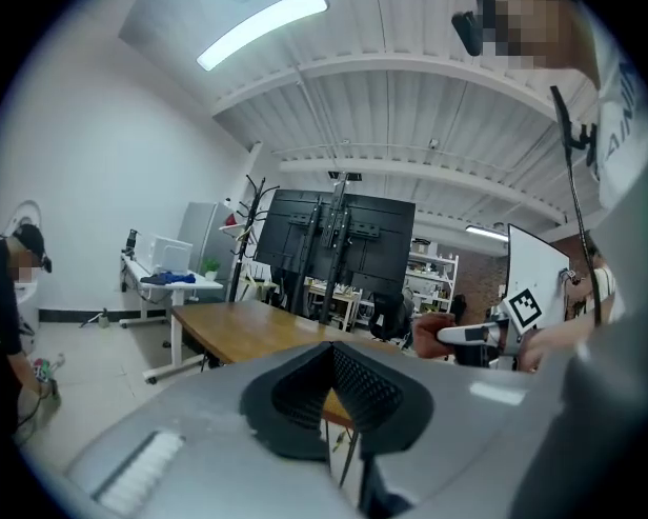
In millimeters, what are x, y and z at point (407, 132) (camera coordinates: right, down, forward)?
(1024, -1572, 1505)

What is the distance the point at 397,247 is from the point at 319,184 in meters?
2.821

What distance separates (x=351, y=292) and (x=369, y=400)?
2637 mm

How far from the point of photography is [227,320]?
2.045 ft

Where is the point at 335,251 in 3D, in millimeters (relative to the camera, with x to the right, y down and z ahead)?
(69, -53, 986)

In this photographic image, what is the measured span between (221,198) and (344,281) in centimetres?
223.8

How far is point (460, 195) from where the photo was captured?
2.200 m

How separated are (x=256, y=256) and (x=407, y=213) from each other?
1.245m

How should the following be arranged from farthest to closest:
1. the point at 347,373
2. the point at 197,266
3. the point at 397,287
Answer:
1. the point at 197,266
2. the point at 397,287
3. the point at 347,373

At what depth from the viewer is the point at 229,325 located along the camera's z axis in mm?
583

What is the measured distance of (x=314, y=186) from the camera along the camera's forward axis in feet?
11.155

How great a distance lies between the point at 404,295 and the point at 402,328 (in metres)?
0.495

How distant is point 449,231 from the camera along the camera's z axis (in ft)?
10.264

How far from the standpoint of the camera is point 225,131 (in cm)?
177.8

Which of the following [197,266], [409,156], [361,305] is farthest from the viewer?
[361,305]

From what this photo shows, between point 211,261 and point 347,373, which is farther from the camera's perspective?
point 211,261

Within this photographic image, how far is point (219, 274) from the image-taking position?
1.648 metres

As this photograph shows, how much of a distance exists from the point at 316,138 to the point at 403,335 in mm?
3223

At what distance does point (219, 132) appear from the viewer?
1693mm

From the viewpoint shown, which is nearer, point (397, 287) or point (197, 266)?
point (397, 287)

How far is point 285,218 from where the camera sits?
1284 mm

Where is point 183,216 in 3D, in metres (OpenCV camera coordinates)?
(-1.763, -0.545, 1.578)
